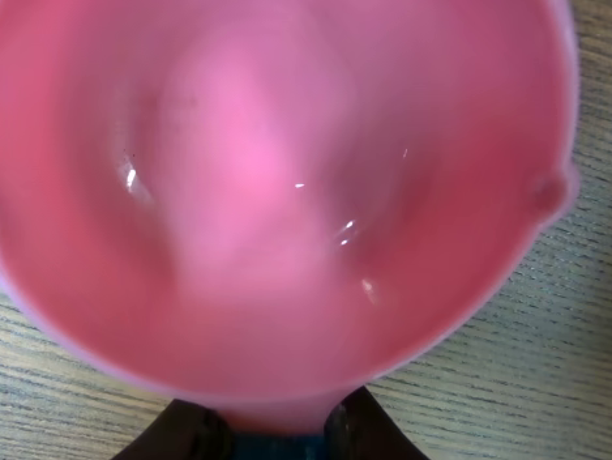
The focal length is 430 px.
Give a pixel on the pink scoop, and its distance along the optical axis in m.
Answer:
[255, 200], 0.089 m

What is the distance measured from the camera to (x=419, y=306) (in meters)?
0.100

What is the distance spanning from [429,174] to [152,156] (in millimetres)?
58

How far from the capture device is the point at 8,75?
75 mm

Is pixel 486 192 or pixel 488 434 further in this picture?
pixel 488 434

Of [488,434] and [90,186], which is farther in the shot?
[488,434]

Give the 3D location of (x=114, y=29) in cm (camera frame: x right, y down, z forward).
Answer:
(-3.6, -3.7, 7.6)

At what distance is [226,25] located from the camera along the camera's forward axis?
78mm

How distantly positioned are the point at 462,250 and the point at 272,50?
0.059 metres

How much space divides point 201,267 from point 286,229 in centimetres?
2.0

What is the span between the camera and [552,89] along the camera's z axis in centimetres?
8.8

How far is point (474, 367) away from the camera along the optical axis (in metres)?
0.112

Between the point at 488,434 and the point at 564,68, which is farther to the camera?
the point at 488,434

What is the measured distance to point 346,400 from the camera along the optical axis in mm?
74

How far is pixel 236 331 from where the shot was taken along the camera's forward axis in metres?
0.092

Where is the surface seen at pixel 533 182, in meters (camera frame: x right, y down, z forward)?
(0.049, -0.010, 0.094)

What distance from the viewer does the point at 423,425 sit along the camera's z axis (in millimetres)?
116

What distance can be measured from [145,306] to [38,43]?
55 mm
